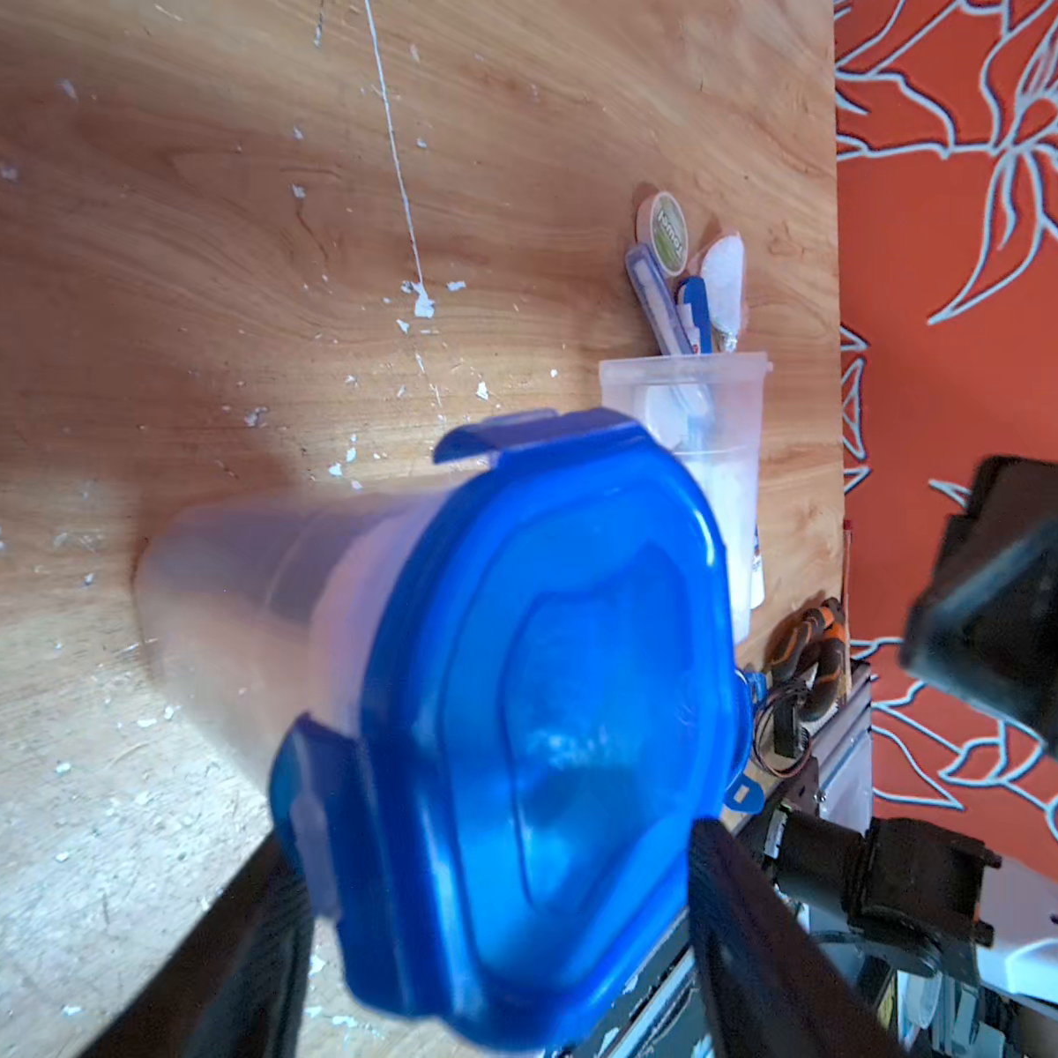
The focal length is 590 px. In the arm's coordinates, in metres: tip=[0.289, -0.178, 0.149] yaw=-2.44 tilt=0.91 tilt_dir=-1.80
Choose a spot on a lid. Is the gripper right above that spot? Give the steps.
Lid: at (484, 831)
Spot straight below the gripper: (514, 847)
Error right in the image ≈ -0.015 m
Error up in the image ≈ 0.010 m
Image right, in the arm's axes = (cos(yaw), sin(yaw)) = (cos(-2.44), sin(-2.44)) = (-0.764, -0.645)
Image up, in the arm's axes = (-sin(yaw), cos(yaw)) = (0.645, -0.764)
Move = error right × image right + error up × image up = -0.015 × (-0.764, -0.645) + 0.010 × (0.645, -0.764) = (0.018, 0.002) m
New position = tip + move = (0.289, -0.178) + (0.018, 0.002) = (0.307, -0.176) m
Distance to move = √(0.018² + 0.002²) = 0.018 m
Lined up (within 0.02 m)? 0.018 < 0.02, so yes
